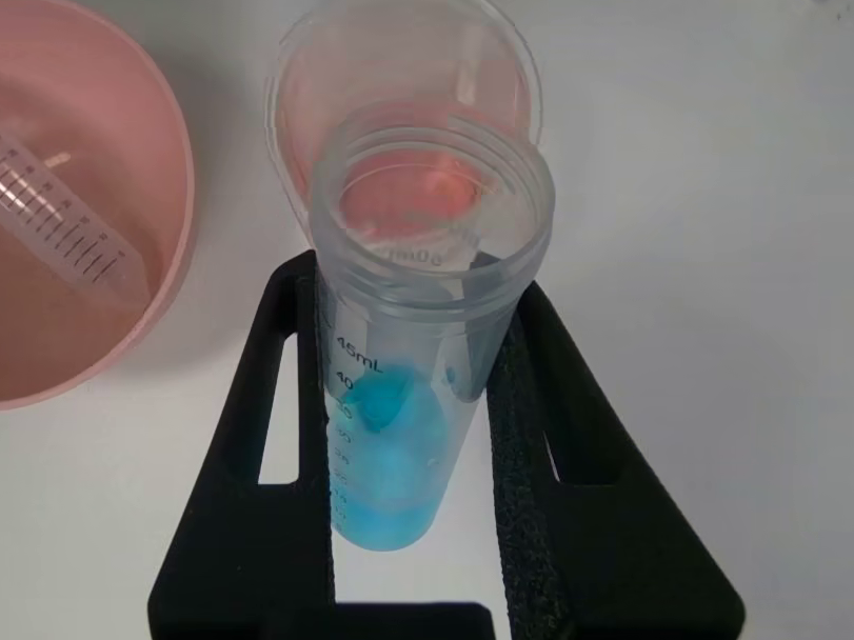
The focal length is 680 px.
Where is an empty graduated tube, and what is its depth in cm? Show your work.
Location: (19, 200)
Edges: (2, 224), (52, 172)
Size in pixels = sqrt((52 - 2)^2 + (224 - 172)^2) = 72 px
True size ≈ 2.7 cm
Depth = focal length * true size / size in pixels = 680 * 2.7 / 72 = 25.5 cm
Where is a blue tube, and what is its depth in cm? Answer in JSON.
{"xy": [388, 451], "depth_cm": 12.3}
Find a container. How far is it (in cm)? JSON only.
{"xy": [304, 61], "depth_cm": 20.8}
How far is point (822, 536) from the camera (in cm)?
27.9
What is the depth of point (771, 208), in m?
0.290
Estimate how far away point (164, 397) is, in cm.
30.9
